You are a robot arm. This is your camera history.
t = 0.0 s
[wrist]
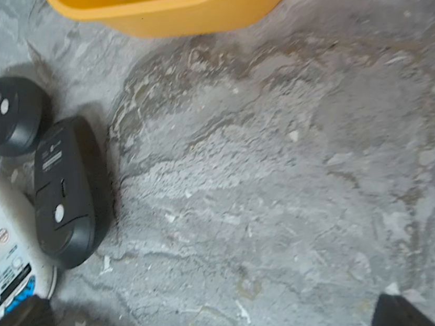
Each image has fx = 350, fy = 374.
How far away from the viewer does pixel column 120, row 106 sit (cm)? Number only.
26.1
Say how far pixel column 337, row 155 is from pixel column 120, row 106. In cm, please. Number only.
15.8
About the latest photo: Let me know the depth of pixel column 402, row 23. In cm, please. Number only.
18.5
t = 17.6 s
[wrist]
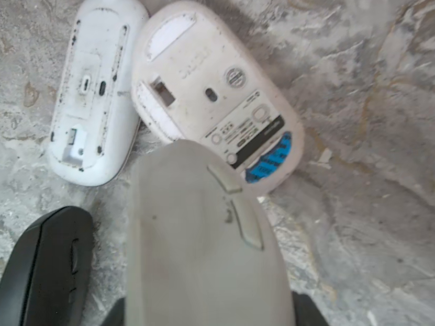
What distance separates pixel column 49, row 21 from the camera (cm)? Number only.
23.6
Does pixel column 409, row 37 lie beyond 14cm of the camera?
Yes
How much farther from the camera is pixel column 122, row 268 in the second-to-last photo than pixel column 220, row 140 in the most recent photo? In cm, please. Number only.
7.4
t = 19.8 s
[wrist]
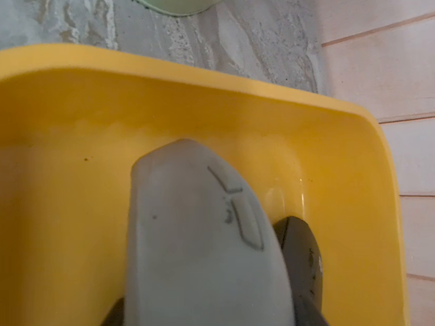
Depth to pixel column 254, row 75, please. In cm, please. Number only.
22.9
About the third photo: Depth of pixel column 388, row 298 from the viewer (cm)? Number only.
21.0
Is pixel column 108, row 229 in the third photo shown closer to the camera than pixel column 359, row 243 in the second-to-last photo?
Yes
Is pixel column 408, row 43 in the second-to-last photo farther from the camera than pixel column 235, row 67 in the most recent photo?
No
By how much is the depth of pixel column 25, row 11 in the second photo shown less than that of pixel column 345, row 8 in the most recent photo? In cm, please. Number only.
6.2
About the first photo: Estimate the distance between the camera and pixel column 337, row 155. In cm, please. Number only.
19.6
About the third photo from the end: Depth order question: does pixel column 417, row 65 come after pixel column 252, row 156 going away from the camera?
No
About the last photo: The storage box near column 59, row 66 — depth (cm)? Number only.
8.0
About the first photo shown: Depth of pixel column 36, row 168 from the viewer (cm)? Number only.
26.0
